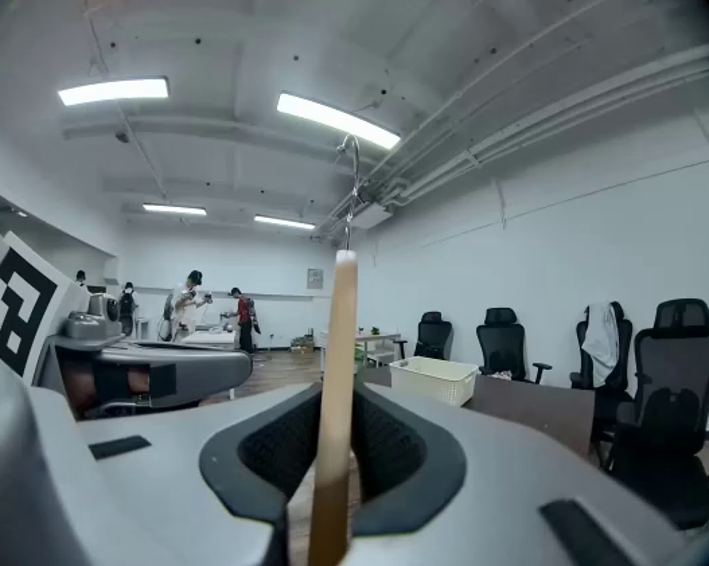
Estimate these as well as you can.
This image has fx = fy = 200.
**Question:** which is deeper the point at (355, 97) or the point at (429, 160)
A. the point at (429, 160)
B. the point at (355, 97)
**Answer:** A

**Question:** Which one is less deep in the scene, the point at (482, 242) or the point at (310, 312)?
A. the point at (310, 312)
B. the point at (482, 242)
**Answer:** B

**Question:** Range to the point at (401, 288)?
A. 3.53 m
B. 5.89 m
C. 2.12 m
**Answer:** A

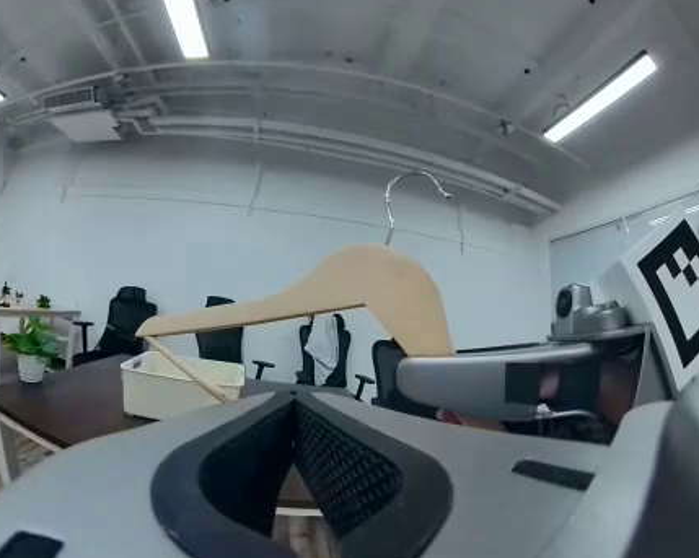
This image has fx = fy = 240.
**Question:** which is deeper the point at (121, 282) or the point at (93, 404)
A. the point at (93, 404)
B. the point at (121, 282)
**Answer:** B

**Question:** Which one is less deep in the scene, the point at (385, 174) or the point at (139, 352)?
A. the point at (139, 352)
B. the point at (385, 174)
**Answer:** A

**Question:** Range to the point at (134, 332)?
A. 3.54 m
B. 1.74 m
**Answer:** B

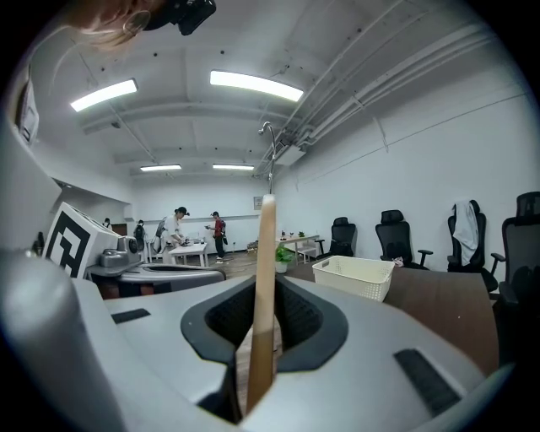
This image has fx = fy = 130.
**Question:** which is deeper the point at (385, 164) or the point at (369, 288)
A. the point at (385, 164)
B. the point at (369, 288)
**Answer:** A

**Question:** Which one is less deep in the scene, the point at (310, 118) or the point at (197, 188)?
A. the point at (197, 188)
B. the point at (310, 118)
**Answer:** B

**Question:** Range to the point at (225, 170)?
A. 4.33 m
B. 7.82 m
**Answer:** A

